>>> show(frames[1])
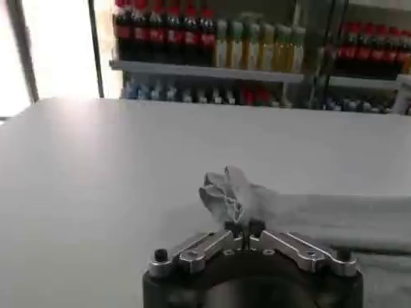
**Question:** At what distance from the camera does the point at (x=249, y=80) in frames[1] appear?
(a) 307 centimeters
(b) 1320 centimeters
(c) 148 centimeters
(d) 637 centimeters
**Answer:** (c)

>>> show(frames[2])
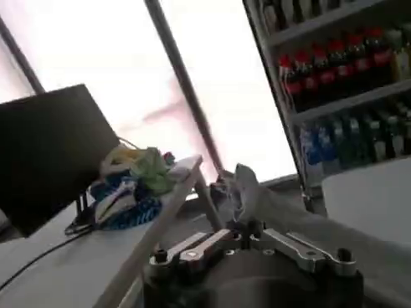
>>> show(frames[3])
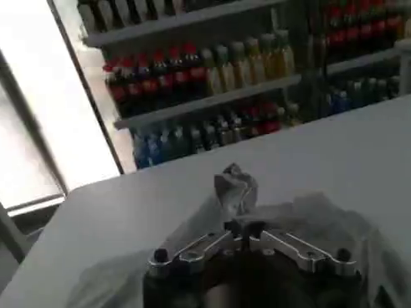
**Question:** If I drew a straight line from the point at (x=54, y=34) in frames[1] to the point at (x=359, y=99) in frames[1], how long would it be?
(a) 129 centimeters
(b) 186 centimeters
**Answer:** (b)

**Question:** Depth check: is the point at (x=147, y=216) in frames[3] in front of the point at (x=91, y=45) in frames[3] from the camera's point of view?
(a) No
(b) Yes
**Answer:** (b)

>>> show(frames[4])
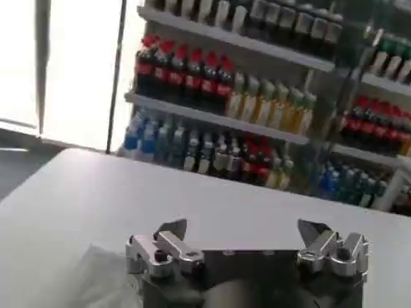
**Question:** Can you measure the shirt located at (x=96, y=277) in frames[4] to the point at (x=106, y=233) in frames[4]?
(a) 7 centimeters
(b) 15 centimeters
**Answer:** (a)

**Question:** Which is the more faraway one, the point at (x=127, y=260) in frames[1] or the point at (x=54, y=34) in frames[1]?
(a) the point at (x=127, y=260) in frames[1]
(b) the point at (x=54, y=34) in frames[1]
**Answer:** (b)

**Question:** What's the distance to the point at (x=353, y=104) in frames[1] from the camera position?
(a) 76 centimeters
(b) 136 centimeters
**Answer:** (b)

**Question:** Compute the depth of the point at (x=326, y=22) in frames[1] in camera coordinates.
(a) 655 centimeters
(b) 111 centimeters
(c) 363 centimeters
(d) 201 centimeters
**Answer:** (b)

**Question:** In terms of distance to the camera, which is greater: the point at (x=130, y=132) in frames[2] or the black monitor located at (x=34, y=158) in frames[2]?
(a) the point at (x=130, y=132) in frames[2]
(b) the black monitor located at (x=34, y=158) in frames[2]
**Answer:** (a)

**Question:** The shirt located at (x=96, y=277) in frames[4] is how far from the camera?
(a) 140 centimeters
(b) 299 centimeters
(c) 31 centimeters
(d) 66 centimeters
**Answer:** (c)

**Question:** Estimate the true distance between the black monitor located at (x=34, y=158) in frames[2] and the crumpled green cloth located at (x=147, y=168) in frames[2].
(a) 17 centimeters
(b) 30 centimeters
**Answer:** (b)

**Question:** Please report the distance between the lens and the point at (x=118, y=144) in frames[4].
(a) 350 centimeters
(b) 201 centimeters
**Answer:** (b)

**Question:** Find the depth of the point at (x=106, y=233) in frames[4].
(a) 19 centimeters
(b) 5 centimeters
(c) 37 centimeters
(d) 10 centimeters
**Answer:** (c)

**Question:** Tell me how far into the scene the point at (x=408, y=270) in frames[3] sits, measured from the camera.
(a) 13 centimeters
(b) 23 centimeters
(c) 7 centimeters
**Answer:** (b)

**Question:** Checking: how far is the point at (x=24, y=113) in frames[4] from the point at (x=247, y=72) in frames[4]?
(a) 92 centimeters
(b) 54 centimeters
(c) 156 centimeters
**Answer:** (c)

